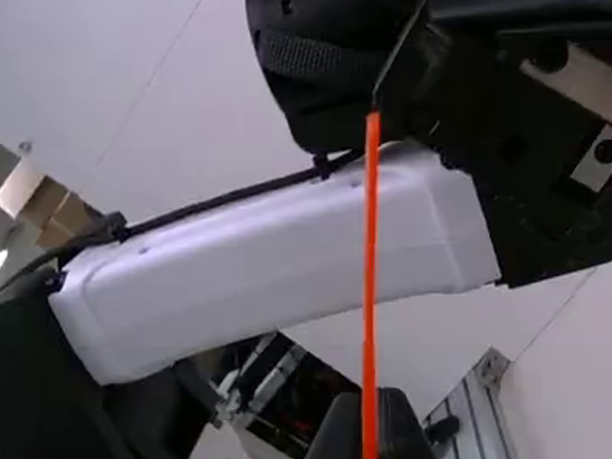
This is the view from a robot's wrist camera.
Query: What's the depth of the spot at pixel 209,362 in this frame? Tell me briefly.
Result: The range from the camera to the spot at pixel 209,362 is 1.788 m.
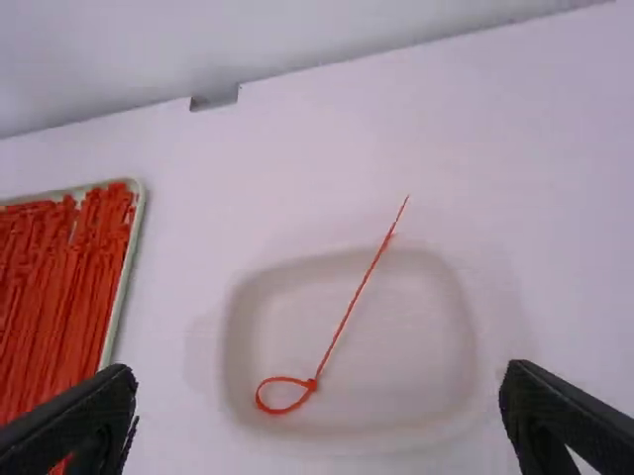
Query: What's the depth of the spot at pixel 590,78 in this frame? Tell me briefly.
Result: The range from the camera to the spot at pixel 590,78 is 0.363 m.
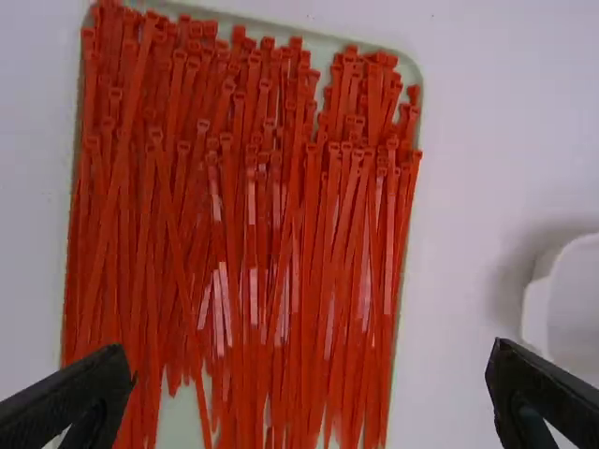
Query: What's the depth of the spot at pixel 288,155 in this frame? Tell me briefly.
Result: The range from the camera to the spot at pixel 288,155 is 0.285 m.
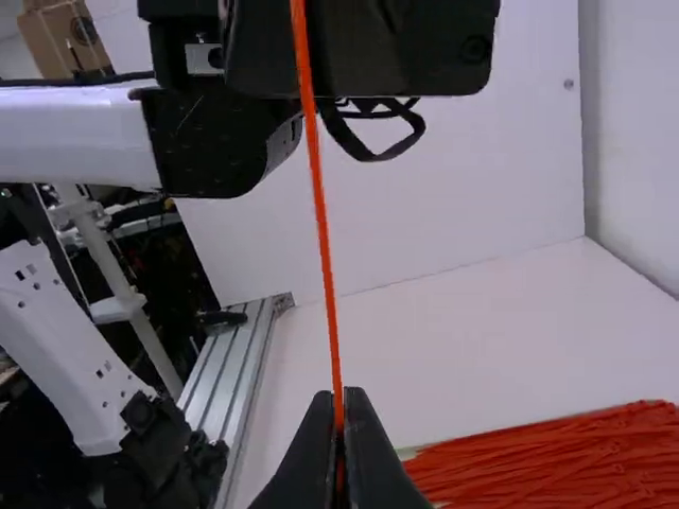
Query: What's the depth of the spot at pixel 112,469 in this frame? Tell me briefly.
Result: The range from the camera to the spot at pixel 112,469 is 0.370 m.
